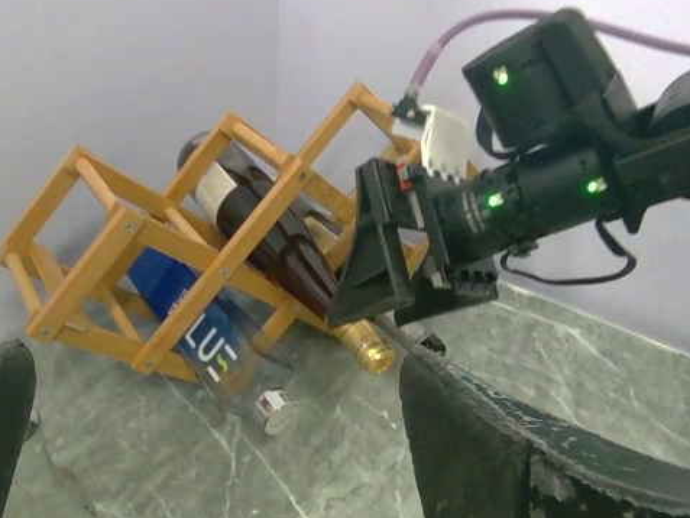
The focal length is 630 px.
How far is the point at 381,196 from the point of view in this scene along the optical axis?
1.427 ft

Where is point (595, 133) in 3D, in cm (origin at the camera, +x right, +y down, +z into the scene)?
(13.9, -7.0, 38.3)

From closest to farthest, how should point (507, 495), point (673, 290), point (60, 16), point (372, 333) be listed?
point (507, 495), point (372, 333), point (60, 16), point (673, 290)

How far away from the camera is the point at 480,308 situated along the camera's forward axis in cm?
76.4

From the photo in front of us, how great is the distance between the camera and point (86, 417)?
1.861 feet

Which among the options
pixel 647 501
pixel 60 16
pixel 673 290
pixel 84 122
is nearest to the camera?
pixel 647 501

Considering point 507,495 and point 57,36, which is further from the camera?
point 57,36

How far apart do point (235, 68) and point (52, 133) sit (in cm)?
29.1

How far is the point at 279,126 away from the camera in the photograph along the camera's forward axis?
3.142ft

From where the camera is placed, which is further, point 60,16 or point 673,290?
point 673,290

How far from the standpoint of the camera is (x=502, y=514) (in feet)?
0.311

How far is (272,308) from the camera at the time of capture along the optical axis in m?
0.609

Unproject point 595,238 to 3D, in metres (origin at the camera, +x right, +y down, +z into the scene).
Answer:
(0.285, -0.023, 0.784)

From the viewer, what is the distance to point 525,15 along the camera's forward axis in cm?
71.6

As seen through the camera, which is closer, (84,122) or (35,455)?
(35,455)

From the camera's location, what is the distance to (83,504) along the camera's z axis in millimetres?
493

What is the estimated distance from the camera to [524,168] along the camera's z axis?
0.419 metres

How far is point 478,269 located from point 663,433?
0.303 meters

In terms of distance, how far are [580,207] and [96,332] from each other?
1.194ft

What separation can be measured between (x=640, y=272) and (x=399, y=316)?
0.373 meters

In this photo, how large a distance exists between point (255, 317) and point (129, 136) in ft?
0.918

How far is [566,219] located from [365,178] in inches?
5.08

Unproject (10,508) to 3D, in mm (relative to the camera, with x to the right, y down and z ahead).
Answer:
(-280, 211, 479)
